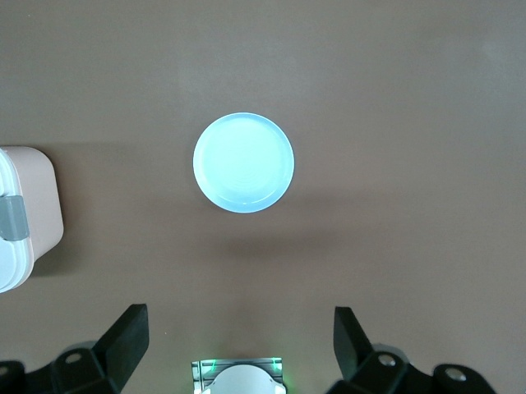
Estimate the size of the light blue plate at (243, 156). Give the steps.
Actual size ≈ 18.3 cm
Edges: (243, 112), (243, 212)
Apparent size = 212 - 112 = 100 px
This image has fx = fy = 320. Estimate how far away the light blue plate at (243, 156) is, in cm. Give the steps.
Distance from the camera = focal length * actual size / apparent size = 320 * 18.3 / 100 = 58.6 cm
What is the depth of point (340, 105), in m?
0.585
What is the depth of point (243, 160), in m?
0.597
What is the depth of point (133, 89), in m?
0.566
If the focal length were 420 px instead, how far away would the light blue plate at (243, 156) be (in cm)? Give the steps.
Distance from the camera = focal length * actual size / apparent size = 420 * 18.3 / 100 = 76.9 cm
